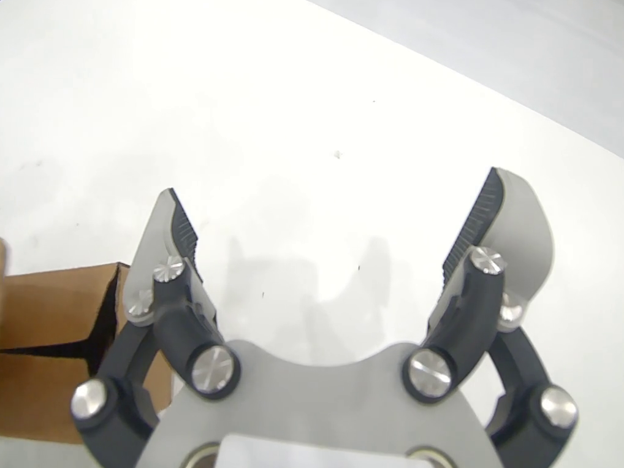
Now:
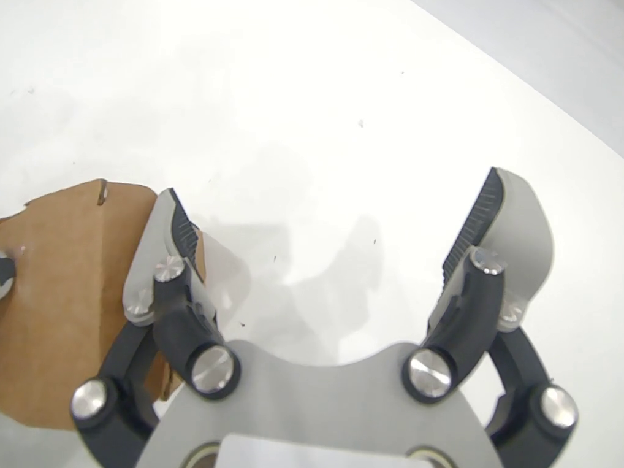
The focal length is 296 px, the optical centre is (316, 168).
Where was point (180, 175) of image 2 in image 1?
hidden
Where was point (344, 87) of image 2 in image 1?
[327, 117]
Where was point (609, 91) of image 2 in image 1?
[612, 80]
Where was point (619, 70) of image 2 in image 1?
[619, 58]
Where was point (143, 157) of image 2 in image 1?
[149, 204]
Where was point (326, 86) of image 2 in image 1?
[309, 119]
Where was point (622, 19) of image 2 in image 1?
[613, 8]
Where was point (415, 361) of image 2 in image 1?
on the gripper
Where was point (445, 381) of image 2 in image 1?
on the gripper
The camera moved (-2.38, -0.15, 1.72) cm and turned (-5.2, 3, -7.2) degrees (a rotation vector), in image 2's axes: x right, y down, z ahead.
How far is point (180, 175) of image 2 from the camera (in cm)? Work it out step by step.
In image 1: hidden, so can't triangulate
Estimated depth ≈ 22.5 cm
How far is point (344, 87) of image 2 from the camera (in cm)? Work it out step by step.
In image 1: (327, 117)
Lens distortion: small
With the camera's turn undone = (327, 117) rotated by (5.2, -3, 7.2) degrees = (320, 90)
Parallax in x = 320 - 344 = -24 px
Pixels from centre = 320 - 316 = 4 px
Depth = (focal length × move right - pixels from centre × move ahead) / parallax = (296 × (-2.38) - 4 × 1.72) / (-24) = (-704.48 - 6.88) / (-24) = -711.36 / (-24) = 29.6 cm
